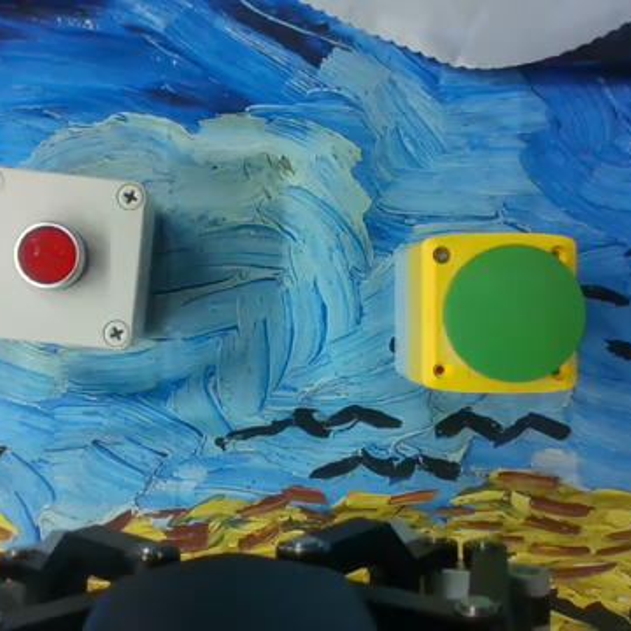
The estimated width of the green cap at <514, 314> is 6.0cm.
